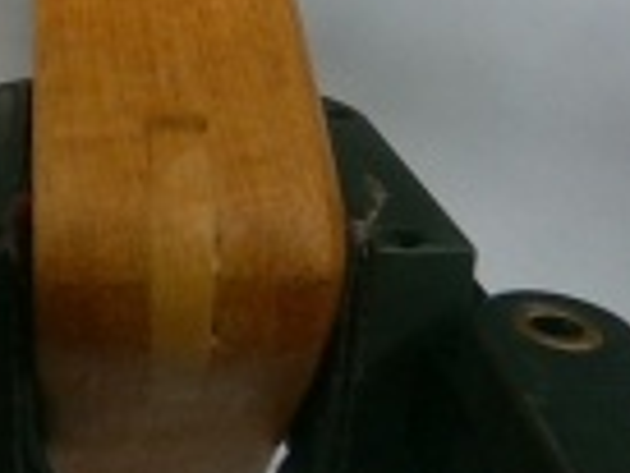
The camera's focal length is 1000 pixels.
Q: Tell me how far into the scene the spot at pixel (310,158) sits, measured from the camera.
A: 7.8 cm
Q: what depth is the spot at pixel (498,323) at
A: 7.9 cm
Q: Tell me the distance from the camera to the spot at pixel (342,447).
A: 8.5 cm
